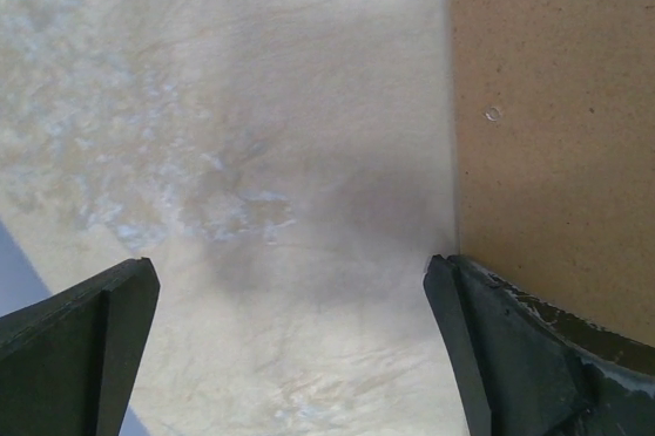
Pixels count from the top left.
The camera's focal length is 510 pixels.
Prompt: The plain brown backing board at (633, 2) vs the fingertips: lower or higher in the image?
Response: In the image, the plain brown backing board at (633, 2) appears higher than the fingertips.

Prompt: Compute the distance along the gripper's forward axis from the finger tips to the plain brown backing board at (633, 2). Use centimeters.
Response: Something like 2.4 cm.

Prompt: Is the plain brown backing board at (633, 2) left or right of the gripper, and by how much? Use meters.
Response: Roughly 0.077 m to the right.

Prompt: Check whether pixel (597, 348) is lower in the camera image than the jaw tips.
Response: Yes.

